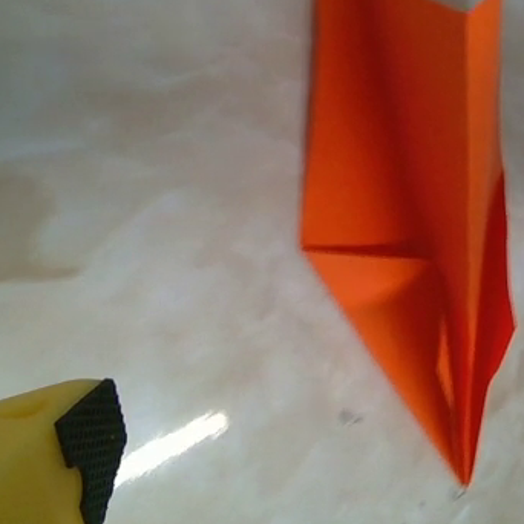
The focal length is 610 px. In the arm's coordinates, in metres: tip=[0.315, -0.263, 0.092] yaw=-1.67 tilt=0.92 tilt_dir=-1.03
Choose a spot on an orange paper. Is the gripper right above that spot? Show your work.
Orange paper: pixel (405, 187)
Spot straight below the gripper: (122, 342)
Error right in the picture: about 0.095 m
Error up in the picture: about 0.041 m
Picture right, in the arm's axes = (cos(yaw), sin(yaw)) = (cos(-1.67), sin(-1.67)) = (-0.099, -0.995)
Picture up, in the arm's axes = (-sin(yaw), cos(yaw)) = (0.995, -0.099)
Move = error right * picture right + error up * picture up = 0.095 * (-0.099, -0.995) + 0.041 * (0.995, -0.099) = (0.031, -0.099) m
Target = tip + move = (0.315, -0.263) + (0.031, -0.099) = (0.346, -0.362) m
Length of the move = sqrt(0.031^2 + (-0.099)^2) = 0.104 m
Lined up (within 0.02 m)? 0.104 >= 0.02, so no
